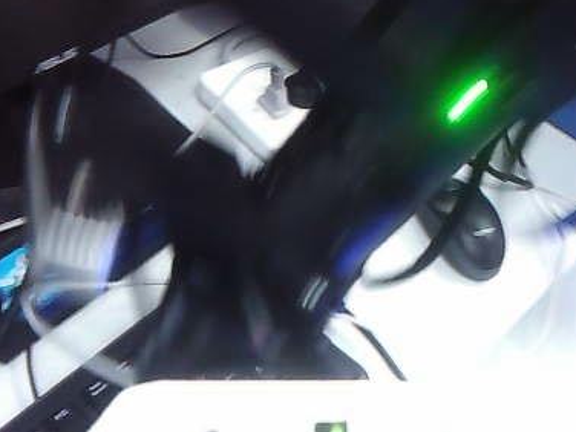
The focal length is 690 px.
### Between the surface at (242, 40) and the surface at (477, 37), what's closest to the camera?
It's the surface at (477, 37).

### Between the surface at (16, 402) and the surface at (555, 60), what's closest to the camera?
It's the surface at (555, 60).

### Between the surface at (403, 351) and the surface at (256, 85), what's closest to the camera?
It's the surface at (403, 351).

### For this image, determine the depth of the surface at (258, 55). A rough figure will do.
676 millimeters from the camera.

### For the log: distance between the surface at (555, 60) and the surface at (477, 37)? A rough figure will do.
I get 24 millimeters.

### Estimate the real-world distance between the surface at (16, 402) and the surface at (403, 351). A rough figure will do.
Around 271 millimeters.

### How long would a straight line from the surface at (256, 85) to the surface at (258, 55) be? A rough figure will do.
It comes to 42 millimeters.

